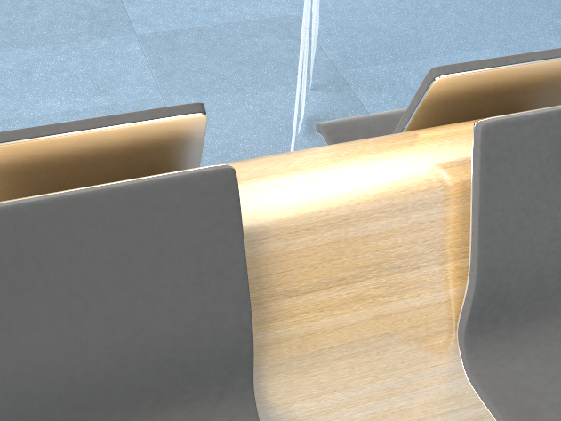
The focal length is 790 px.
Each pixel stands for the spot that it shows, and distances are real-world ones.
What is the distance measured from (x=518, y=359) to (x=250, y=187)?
72cm

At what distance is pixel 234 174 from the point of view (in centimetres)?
135

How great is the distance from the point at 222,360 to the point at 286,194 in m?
0.33

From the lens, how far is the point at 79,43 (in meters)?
3.34

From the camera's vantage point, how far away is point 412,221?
158cm

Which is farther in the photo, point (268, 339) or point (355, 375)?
point (355, 375)

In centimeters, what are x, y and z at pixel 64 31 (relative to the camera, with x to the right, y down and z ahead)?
(-92, -76, 341)

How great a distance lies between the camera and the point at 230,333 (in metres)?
1.44

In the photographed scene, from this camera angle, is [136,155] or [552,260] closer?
[136,155]

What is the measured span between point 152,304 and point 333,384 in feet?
1.60

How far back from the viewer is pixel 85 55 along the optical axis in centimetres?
327

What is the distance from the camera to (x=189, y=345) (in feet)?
4.67

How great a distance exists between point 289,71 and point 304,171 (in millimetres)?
1814

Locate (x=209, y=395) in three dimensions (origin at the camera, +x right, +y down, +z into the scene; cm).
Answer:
(-14, 36, 151)

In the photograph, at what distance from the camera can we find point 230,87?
315 centimetres

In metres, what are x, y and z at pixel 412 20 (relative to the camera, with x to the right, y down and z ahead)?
(0.60, -0.86, 3.63)

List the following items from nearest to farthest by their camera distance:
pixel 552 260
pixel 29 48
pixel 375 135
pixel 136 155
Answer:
pixel 136 155
pixel 552 260
pixel 375 135
pixel 29 48

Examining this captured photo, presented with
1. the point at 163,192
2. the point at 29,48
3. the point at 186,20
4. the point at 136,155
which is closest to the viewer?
the point at 163,192

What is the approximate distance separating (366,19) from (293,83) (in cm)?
66

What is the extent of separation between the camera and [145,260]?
134 cm

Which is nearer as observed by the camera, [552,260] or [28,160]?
[28,160]

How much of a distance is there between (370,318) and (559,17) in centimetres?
263

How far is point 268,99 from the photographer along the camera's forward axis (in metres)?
3.10
